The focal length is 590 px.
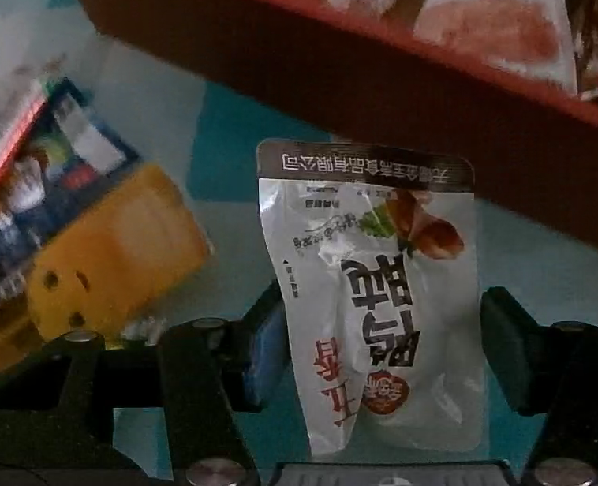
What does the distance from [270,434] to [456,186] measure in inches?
4.10

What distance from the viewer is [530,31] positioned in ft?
0.64

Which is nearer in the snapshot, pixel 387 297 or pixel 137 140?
pixel 387 297

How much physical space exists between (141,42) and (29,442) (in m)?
0.22

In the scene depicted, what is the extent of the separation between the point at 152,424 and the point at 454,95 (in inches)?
5.82

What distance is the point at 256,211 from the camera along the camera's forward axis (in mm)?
219

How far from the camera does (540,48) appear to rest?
0.19m

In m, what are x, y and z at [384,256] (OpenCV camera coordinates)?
(0.020, 0.003, 0.137)

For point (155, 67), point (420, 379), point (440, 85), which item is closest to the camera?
point (420, 379)

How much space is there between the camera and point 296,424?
189 millimetres

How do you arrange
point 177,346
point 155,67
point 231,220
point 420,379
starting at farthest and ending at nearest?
point 155,67
point 231,220
point 420,379
point 177,346

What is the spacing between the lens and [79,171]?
219mm

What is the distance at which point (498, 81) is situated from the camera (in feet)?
0.46

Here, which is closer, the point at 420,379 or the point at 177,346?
the point at 177,346

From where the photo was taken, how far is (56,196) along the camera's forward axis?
0.21 metres

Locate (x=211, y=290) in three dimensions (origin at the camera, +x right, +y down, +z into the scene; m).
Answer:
(-0.032, 0.017, 0.211)

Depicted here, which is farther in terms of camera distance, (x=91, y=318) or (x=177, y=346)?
(x=91, y=318)

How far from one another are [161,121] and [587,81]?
172mm

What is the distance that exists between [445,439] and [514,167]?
8.6 centimetres

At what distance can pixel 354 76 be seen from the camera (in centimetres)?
17.6

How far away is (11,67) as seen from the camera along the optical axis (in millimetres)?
275

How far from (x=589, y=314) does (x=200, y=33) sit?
0.17m

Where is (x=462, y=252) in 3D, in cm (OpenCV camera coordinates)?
(3.9, 0.3, 13.7)
